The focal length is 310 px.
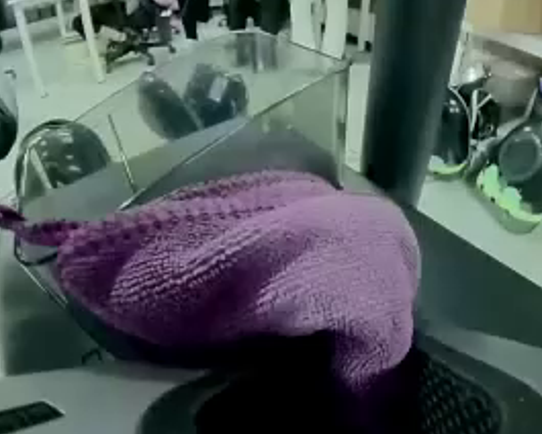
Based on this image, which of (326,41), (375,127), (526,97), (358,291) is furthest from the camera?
(326,41)

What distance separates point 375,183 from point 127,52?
3045mm

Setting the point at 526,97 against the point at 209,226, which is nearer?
the point at 209,226

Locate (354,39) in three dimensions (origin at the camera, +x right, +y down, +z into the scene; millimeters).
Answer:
(814, -1872, 2864)

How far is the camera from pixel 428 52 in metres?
0.131

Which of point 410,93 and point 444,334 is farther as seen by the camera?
point 410,93

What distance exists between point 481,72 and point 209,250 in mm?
1351

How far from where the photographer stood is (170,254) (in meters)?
0.092

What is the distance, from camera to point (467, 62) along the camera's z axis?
1.625 meters

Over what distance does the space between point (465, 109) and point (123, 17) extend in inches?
105.57

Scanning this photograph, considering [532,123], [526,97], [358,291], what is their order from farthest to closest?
[526,97] → [532,123] → [358,291]

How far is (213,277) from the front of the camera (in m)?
0.088

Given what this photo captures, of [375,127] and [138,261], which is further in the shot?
[375,127]

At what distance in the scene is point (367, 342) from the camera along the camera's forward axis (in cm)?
8.0

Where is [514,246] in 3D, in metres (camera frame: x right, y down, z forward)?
(0.812, 0.132, 0.853)

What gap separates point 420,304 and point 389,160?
9.5cm

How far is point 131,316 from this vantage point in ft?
0.313

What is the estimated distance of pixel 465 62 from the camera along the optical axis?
1633 millimetres

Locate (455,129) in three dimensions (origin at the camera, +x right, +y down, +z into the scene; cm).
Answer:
(63.9, -29.9, 92.9)

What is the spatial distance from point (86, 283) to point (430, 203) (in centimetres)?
115.8

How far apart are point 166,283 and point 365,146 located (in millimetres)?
157

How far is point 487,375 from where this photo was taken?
0.060 m

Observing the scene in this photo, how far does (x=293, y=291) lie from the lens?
8.2cm
